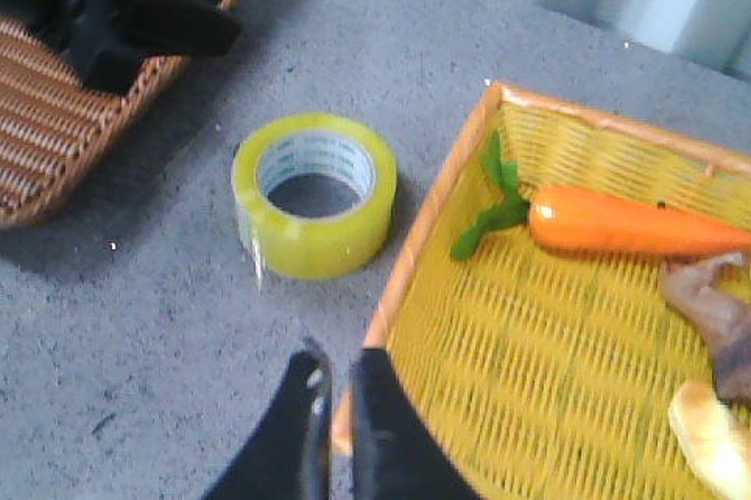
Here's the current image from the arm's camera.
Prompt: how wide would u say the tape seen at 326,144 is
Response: 10.4 cm

